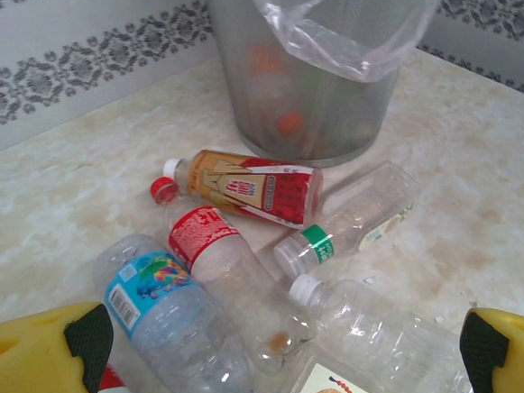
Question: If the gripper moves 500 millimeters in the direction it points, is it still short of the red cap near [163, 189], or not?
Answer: no

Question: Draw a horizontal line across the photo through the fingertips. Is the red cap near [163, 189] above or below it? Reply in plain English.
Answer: In the photo, the red cap near [163, 189] is above the fingertips.

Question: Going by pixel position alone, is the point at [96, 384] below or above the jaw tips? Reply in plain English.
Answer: In the 2D image, the point at [96, 384] is below the jaw tips.

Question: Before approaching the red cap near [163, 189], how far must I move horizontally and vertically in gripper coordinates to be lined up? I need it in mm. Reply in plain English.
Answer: The alignment correction needed for the red cap near [163, 189] in the gripper frame is 136 millimeters left and 98 millimeters down.

